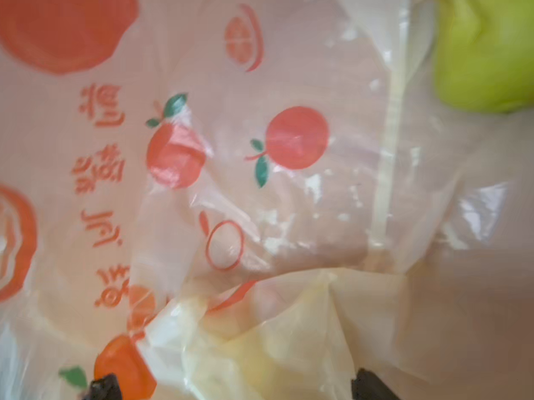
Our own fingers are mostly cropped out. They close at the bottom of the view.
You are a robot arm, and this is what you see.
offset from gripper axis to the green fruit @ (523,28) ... 12 cm right, 10 cm up
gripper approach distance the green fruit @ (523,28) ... 7 cm
